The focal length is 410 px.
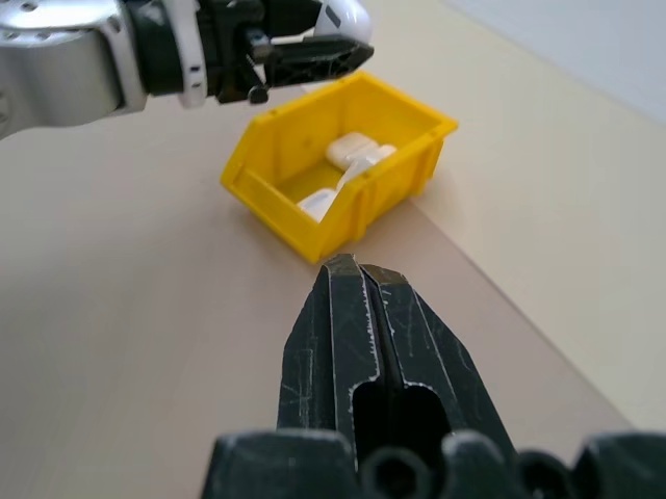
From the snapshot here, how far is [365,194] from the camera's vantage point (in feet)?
0.999

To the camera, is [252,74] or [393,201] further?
[393,201]

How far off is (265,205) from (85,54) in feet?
0.511

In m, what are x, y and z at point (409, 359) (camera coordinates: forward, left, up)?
(0.062, -0.012, -0.017)

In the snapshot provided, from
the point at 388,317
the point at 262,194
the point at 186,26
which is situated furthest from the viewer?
the point at 262,194

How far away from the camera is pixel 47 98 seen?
0.214 m

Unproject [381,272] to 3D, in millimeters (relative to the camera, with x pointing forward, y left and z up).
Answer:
(81, -11, -5)

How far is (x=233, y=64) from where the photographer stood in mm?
247

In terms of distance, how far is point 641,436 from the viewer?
0.050m

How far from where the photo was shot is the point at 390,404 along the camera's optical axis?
0.060 metres

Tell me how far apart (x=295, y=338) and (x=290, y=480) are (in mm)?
24

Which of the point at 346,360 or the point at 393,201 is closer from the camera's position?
the point at 346,360

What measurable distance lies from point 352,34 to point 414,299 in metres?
0.238

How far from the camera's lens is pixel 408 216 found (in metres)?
0.395

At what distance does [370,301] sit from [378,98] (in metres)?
0.354

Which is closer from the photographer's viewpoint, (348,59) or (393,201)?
(348,59)

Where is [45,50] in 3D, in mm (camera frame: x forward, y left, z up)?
(199, 138, 97)

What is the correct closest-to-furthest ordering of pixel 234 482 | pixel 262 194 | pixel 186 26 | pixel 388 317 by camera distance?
1. pixel 234 482
2. pixel 388 317
3. pixel 186 26
4. pixel 262 194

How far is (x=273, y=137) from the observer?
1.117ft

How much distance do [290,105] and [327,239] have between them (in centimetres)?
12.2

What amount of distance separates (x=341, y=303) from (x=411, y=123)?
0.343 meters

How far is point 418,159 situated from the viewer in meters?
0.352

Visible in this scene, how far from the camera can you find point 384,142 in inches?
15.95
